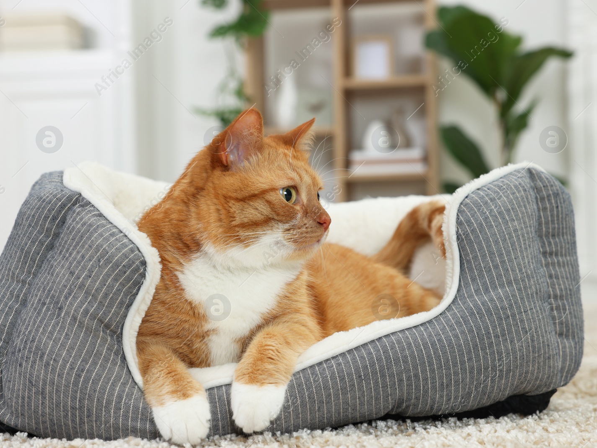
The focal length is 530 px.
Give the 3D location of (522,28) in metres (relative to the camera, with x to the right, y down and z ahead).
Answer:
(1.40, -1.22, 3.28)

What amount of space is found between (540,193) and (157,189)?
96 cm

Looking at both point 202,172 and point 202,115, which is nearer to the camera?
point 202,172

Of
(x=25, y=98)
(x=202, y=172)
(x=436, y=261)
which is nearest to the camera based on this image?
(x=202, y=172)

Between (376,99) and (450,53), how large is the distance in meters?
0.66

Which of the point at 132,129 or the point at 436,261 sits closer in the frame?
the point at 436,261

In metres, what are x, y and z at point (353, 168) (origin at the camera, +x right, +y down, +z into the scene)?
(0.32, -0.32, 3.05)

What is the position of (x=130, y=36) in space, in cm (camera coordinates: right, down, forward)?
(-99, -111, 312)

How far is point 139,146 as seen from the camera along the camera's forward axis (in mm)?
3307

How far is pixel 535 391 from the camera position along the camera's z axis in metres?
1.02

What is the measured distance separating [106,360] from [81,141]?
2.44 meters

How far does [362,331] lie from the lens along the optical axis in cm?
97

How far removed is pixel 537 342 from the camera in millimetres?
993

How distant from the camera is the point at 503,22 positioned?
10.6 feet

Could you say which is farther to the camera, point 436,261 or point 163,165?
point 163,165

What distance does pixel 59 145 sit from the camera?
9.56 ft

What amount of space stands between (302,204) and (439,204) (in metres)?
0.48

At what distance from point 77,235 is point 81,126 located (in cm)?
235

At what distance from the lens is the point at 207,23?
359 cm

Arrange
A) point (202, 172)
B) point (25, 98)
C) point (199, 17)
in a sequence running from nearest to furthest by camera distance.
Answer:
point (202, 172)
point (25, 98)
point (199, 17)

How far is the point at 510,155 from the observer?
2.93m

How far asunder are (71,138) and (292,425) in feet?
8.62

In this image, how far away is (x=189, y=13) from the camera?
3596 mm
